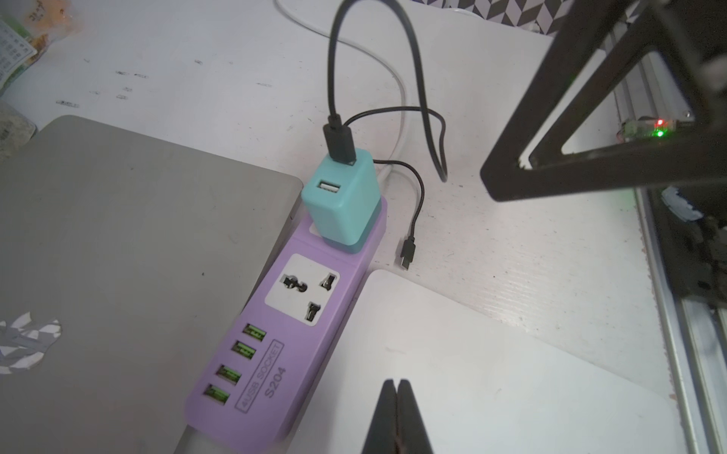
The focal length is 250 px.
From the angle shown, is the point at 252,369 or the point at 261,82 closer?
the point at 252,369

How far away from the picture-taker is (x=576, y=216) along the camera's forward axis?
22.3 centimetres

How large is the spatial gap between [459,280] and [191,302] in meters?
0.18

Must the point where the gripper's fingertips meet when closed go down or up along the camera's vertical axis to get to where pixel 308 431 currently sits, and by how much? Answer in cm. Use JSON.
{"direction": "down", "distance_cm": 4.7}

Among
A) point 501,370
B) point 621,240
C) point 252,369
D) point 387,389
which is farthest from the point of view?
point 621,240

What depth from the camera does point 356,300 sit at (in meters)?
0.17

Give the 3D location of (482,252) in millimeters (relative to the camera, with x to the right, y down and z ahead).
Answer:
(82, 11, 200)

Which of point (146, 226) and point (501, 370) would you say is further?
point (146, 226)

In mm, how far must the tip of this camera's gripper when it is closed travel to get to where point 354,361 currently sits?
60

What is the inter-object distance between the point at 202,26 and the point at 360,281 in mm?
352

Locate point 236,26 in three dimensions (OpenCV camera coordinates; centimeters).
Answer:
(-17.2, -24.0, 30.8)

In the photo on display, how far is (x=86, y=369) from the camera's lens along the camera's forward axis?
14.2cm

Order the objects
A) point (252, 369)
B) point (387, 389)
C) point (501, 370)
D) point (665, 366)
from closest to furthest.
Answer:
point (387, 389)
point (252, 369)
point (501, 370)
point (665, 366)

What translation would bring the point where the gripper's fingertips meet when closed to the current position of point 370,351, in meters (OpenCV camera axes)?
(-0.005, 0.014, 0.059)

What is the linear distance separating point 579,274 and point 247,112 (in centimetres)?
32.2

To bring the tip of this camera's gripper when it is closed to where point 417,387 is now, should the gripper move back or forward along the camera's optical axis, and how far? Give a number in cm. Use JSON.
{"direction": "forward", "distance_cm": 5.4}

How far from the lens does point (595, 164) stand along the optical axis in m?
0.08

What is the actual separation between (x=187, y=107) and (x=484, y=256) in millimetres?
302

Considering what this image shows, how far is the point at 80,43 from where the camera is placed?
27.5cm

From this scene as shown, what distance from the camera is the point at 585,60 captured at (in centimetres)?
7.1

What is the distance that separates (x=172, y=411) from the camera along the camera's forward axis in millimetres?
138

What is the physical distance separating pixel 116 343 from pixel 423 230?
20.8cm

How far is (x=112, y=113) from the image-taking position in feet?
0.77

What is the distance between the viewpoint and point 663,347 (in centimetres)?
18.2

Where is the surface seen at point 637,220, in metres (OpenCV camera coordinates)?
(0.231, -0.015, 0.227)

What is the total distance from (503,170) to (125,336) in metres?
0.22

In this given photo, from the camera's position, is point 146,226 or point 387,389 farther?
point 146,226
